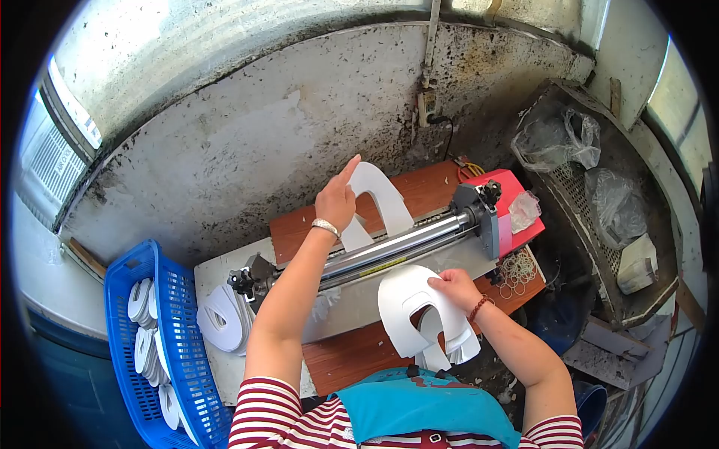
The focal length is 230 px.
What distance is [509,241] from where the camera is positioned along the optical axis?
18.56 inches

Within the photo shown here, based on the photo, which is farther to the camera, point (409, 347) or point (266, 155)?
point (266, 155)

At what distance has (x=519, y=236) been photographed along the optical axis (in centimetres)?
49.3

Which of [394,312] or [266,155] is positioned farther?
[266,155]

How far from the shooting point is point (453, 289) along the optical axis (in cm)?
38.2

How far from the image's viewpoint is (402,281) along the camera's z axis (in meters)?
0.45

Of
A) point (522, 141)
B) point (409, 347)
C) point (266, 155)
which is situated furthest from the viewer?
point (522, 141)

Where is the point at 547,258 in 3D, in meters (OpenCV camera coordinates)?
(1.068, 0.229, 1.042)

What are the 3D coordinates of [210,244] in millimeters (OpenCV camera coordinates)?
(-721, 113, 881)

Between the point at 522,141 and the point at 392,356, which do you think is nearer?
the point at 392,356

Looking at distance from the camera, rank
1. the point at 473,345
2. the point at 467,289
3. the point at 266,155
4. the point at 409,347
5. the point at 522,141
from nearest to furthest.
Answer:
the point at 467,289
the point at 409,347
the point at 473,345
the point at 266,155
the point at 522,141

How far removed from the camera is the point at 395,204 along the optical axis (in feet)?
1.65

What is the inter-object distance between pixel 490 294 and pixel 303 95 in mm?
795

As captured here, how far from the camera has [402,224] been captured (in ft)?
1.67

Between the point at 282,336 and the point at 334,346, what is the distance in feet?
1.12

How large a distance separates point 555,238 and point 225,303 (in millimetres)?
1716

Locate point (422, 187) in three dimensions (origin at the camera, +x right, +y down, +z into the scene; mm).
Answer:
(198, -114, 805)

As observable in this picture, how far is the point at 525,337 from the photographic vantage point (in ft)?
0.90

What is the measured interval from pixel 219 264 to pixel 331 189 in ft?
2.01

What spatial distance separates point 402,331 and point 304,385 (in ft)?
1.24

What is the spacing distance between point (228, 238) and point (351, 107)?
76.6cm

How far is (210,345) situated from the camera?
0.57 metres

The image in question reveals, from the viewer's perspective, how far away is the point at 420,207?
0.77 m
